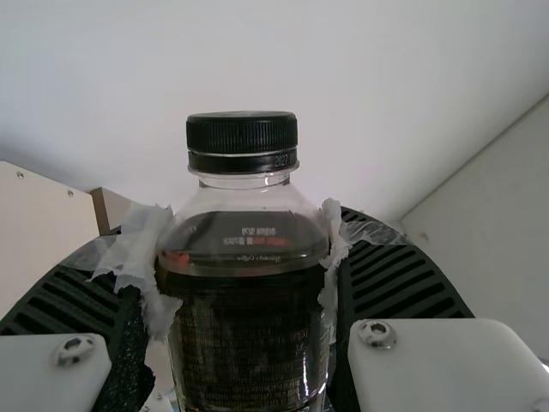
* **farther one between the spot at (452, 72) and the spot at (426, 223):** spot at (426, 223)
* **Euclidean the spot at (131, 143)–the spot at (476, 192) (mm):** 1204
* **d(the spot at (116, 178), the spot at (249, 276)) (mm):** 765
* **farther item, the spot at (524, 141) vs the spot at (476, 192):** spot at (476, 192)
* **the spot at (131, 143) distance to camera (mm):** 680
* **camera range to the spot at (249, 276) (mm):** 89
* **distance camera to the spot at (116, 178) (mm):** 762
